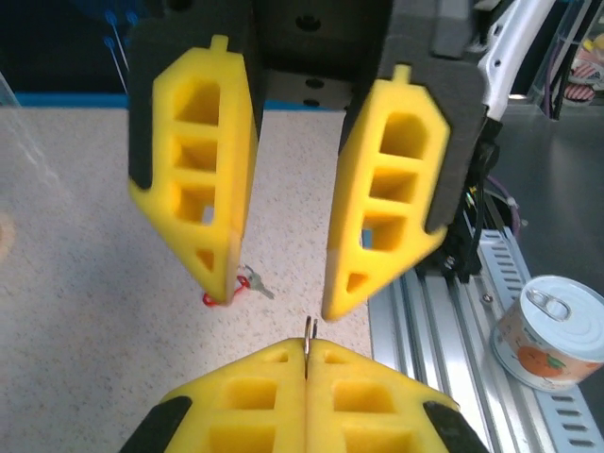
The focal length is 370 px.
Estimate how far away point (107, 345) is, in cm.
34.2
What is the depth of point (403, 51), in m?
0.081
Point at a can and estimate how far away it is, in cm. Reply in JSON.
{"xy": [548, 339], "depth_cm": 27.3}
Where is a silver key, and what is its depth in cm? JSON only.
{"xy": [257, 285], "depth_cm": 38.7}
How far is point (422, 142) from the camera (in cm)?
8.6
